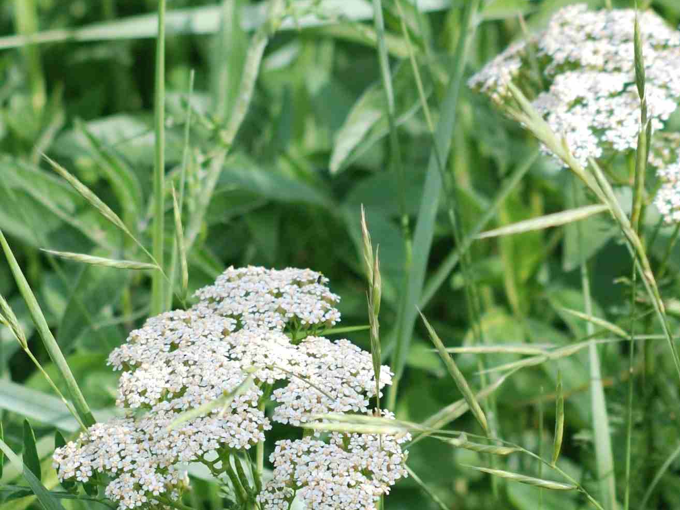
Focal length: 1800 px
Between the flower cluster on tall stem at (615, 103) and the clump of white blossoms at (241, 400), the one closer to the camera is the clump of white blossoms.
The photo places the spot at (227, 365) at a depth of 39.9 cm.
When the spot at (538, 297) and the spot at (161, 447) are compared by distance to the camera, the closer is the spot at (161, 447).
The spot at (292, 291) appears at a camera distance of 42.7 cm.
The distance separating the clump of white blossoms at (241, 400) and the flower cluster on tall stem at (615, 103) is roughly 14.7 cm.
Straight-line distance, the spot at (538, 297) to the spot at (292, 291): 20.8 cm.
